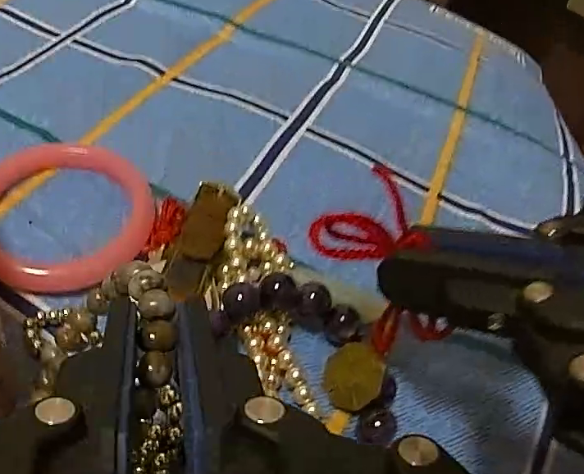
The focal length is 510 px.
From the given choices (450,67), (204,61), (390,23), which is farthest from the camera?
(390,23)

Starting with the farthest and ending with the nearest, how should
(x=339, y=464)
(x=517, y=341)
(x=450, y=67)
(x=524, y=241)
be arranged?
(x=450, y=67) → (x=524, y=241) → (x=517, y=341) → (x=339, y=464)

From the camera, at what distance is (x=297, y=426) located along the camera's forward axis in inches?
3.21

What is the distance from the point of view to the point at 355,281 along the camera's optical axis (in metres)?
0.20

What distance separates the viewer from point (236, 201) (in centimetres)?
19.6

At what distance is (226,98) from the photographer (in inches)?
10.25

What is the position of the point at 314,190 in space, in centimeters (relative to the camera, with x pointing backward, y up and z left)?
(-23.0, 2.1, -1.0)

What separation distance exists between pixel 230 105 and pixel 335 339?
0.14m

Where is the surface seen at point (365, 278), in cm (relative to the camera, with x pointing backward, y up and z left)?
(-20.5, -1.7, -3.0)

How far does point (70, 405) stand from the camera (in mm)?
76

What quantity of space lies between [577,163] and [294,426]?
0.28 m

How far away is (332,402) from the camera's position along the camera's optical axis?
16.3 cm

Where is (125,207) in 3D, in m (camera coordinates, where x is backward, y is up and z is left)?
(-0.199, 0.012, 0.068)

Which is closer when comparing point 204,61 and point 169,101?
point 169,101

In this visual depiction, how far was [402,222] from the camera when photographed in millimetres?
226

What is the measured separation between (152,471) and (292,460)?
0.239 feet

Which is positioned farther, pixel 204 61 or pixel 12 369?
pixel 204 61

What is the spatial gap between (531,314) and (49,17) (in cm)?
32.0

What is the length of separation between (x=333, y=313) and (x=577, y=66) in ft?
7.83

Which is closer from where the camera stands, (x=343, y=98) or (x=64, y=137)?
(x=64, y=137)

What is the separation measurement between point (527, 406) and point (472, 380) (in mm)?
26

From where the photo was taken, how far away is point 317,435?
79 millimetres

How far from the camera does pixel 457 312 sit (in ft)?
0.41
